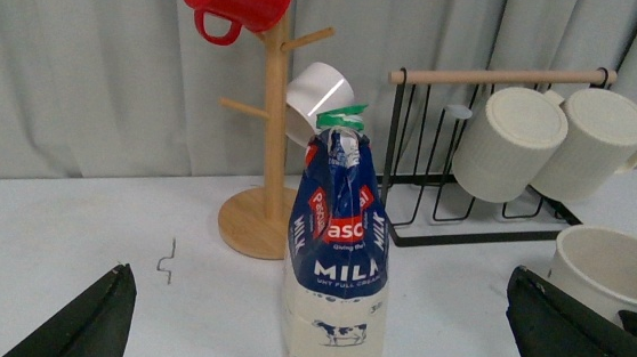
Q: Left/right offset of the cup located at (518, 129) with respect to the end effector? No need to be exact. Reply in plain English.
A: Probably 0.22 m to the right.
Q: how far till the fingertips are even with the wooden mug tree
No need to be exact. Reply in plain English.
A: Roughly 0.35 m ahead of the tips.
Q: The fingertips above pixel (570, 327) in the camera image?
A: Yes.
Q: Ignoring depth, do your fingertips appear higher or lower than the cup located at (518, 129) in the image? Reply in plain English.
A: The fingertips are lower in the image.
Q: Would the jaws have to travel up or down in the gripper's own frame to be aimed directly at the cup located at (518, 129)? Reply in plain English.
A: Move the gripper down.
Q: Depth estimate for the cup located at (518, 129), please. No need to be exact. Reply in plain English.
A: Its depth is about 0.41 m.
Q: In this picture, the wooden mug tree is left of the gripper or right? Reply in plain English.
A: Easy: left.
